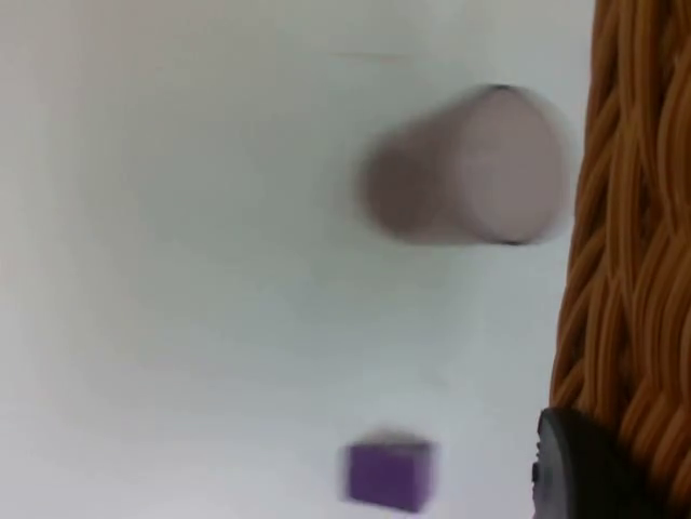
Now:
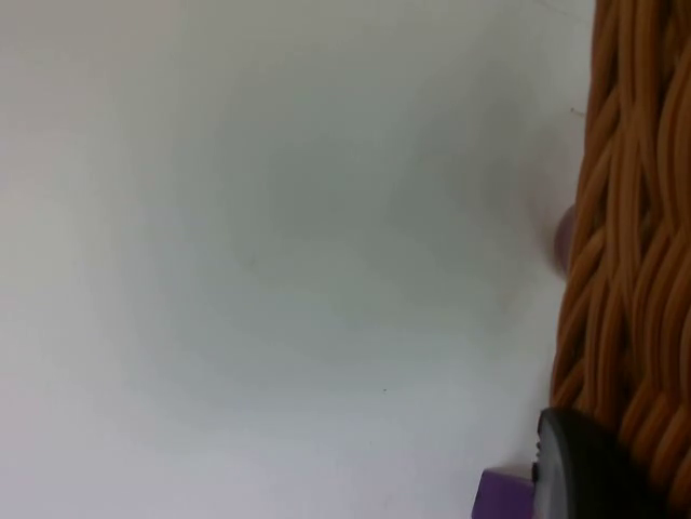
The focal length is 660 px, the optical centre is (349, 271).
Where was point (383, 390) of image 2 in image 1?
[216, 382]
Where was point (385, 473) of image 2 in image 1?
[235, 468]
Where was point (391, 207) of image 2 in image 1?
[184, 184]
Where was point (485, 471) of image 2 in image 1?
[353, 446]
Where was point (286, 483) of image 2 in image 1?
[119, 504]
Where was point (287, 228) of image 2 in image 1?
[62, 228]
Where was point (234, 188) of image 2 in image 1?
out of view
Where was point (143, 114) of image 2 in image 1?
out of view
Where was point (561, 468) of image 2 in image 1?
on the gripper
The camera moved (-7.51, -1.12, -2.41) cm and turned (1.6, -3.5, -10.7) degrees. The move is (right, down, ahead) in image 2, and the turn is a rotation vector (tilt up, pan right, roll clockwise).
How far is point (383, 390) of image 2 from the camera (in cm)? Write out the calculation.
In image 1: (216, 382)
Lens distortion: small
Without the rotation = (216, 382) rotated by (-1.6, 3.5, 10.7) degrees = (237, 377)
Shift in x = 237 - 383 = -146 px
Pixels from centre = 237 - 349 = -112 px
Depth = (focal length · move right - pixels from centre · move ahead) / shift = (660 · (-7.51) - (-112) · (-2.41)) / (-146) = (-4956.6 - 269.92) / (-146) = -5226.52 / (-146) = 35.8 cm
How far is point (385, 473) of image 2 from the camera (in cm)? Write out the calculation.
In image 1: (235, 468)
Lens distortion: small
Without the rotation = (235, 468) rotated by (-1.6, 3.5, 10.7) degrees = (239, 465)
Shift in x = 239 - 385 = -146 px
Pixels from centre = 239 - 349 = -110 px
Depth = (focal length · move right - pixels from centre · move ahead) / shift = (660 · (-7.51) - (-110) · (-2.41)) / (-146) = (-4956.6 - 265.1) / (-146) = -5221.7 / (-146) = 35.8 cm
